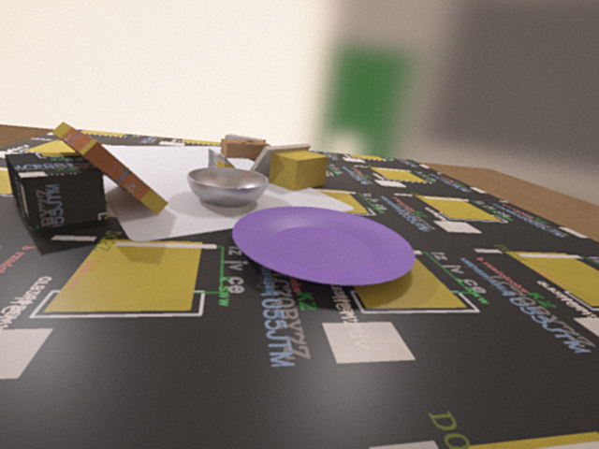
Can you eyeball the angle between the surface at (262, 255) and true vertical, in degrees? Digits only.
74
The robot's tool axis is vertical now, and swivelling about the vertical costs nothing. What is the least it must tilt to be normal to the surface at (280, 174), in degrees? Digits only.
90
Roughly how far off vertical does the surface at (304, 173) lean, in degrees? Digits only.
0
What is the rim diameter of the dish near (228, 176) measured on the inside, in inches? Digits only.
5.0
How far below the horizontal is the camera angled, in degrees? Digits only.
21
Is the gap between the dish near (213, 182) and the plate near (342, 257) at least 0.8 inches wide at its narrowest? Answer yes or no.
Yes.
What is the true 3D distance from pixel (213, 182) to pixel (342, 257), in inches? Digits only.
12.1
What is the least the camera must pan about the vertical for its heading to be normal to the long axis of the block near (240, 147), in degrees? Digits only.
25
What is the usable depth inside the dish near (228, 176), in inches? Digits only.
1.5
